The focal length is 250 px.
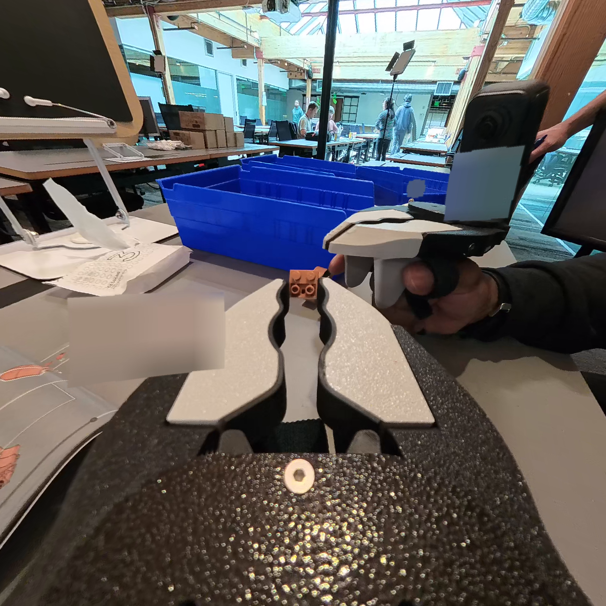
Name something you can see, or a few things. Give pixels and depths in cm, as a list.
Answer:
- white stand [108,180]: 44.4 cm
- open instruction booklet [32,410]: 14.4 cm
- small brown brick [303,284]: 13.9 cm
- white paper bag [124,269]: 30.3 cm
- grey table [524,410]: 20.8 cm

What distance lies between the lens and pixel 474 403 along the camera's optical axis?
0.067 metres

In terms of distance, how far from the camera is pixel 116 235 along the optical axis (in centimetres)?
35.7

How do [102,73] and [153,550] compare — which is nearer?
[153,550]

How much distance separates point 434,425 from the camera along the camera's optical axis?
0.204ft

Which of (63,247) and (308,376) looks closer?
(308,376)

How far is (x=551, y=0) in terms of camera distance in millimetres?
3669

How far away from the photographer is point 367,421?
64mm

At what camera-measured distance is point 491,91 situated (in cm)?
16.9

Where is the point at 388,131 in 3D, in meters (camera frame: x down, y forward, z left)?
(-3.028, 4.496, -1.515)

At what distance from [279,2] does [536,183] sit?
18.263 feet

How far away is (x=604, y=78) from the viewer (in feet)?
10.899

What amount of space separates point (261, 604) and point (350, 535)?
16mm

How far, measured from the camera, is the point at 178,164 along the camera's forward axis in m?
1.918

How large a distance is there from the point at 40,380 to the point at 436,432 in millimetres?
225

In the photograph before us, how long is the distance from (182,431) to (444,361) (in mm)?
253

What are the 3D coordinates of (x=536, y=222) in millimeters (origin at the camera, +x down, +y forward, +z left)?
(-1162, 3679, -3377)

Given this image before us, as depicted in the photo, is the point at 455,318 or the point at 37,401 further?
the point at 455,318
